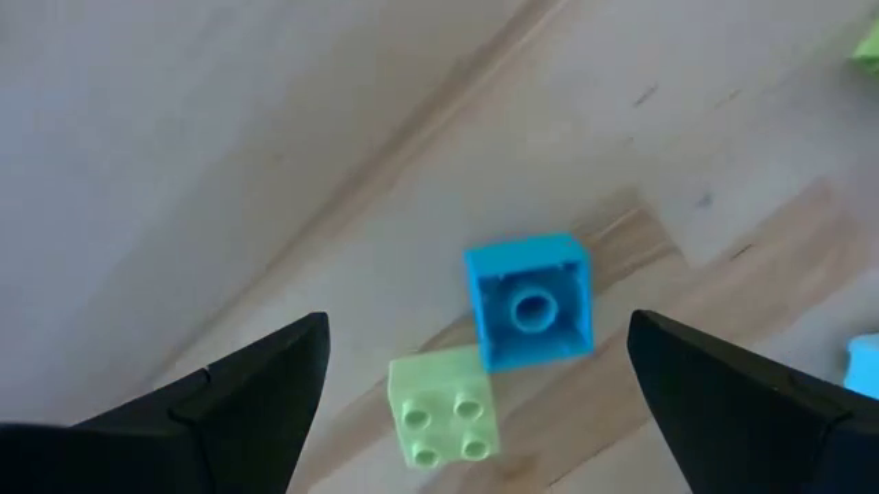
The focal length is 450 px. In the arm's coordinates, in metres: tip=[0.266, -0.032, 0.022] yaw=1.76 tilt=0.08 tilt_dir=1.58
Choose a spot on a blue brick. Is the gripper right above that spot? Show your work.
Blue brick: pixel (529, 302)
Where the gripper would land: (475, 300)
Error right in the image: about 0.016 m
Error up in the image: about -0.002 m
Image right, in the arm's axes = (cos(yaw), sin(yaw)) = (cos(1.76), sin(1.76)) = (-0.188, 0.982)
Image up, in the arm's axes = (-sin(yaw), cos(yaw)) = (-0.982, -0.188)
Move = error right * image right + error up * image up = 0.016 * (-0.188, 0.982) + (-0.002) * (-0.982, -0.188) = (-0.001, 0.016) m
Goal = tip + move = (0.266, -0.032) + (-0.001, 0.016) = (0.265, -0.016) m
Distance to move = sqrt((-0.001)^2 + 0.016^2) = 0.016 m
Lined up (within 0.02 m)? 0.016 < 0.02, so yes
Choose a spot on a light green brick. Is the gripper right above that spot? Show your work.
Light green brick: pixel (442, 409)
Where the gripper would land: (475, 300)
Error right in the image: about -0.009 m
Error up in the image: about -0.038 m
Image right, in the arm's axes = (cos(yaw), sin(yaw)) = (cos(1.76), sin(1.76)) = (-0.188, 0.982)
Image up, in the arm's axes = (-sin(yaw), cos(yaw)) = (-0.982, -0.188)
Move = error right * image right + error up * image up = -0.009 * (-0.188, 0.982) + (-0.038) * (-0.982, -0.188) = (0.039, -0.002) m
Goal = tip + move = (0.266, -0.032) + (0.039, -0.002) = (0.305, -0.034) m
Distance to move = sqrt(0.039^2 + (-0.002)^2) = 0.039 m
Lined up (within 0.02 m)? 0.039 >= 0.02, so no
